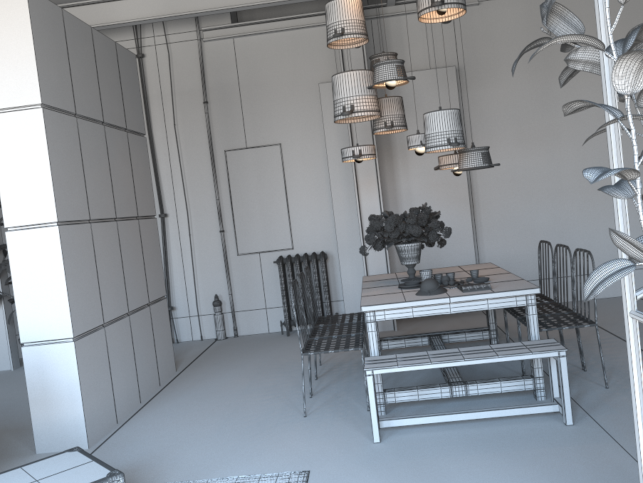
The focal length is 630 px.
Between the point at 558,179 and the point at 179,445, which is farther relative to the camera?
the point at 558,179

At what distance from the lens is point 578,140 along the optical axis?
7.61m

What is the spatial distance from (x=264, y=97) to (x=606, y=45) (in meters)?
6.54

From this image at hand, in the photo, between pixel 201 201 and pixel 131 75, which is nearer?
pixel 131 75

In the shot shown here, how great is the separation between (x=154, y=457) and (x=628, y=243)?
3.63 meters

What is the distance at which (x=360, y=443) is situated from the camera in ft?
13.1

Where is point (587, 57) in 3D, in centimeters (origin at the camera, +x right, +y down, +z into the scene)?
(79, -55, 187)

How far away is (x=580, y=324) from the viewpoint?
4466 millimetres

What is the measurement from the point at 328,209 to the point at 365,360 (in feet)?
12.9

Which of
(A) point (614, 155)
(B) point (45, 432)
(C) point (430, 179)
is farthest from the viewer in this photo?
(C) point (430, 179)

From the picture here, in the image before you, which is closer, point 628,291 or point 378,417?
point 628,291

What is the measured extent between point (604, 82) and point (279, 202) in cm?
643

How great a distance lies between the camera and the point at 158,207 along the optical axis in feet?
26.5

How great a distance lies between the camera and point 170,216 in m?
8.06

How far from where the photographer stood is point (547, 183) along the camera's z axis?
25.2 ft

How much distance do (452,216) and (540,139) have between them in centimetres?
143

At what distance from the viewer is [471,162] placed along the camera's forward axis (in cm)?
497

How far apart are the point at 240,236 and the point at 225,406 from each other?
3.19m

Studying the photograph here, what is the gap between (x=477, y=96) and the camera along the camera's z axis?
7.67 metres

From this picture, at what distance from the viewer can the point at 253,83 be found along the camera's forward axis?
7.87 metres

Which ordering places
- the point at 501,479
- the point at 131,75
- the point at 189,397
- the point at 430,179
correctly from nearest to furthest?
the point at 501,479 → the point at 189,397 → the point at 131,75 → the point at 430,179

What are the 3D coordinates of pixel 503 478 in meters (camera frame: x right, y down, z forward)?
(0.94, 1.23, 3.28)

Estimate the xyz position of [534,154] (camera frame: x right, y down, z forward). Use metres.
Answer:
(2.60, -1.06, 7.67)
